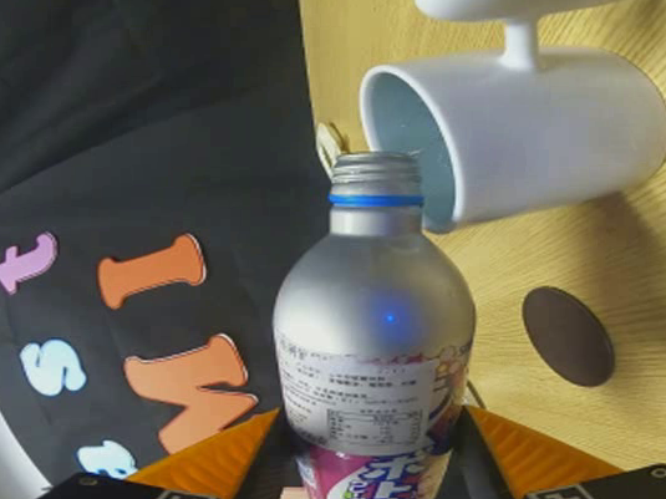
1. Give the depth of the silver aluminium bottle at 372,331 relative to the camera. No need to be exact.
4 inches from the camera.
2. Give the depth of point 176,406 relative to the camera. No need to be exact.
28 inches from the camera.
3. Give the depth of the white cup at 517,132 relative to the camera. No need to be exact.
3 inches from the camera.
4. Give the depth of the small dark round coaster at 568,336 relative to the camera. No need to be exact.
8 inches from the camera.
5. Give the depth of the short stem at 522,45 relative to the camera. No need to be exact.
3 inches from the camera.
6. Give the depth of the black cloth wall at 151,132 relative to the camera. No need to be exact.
30 inches from the camera.
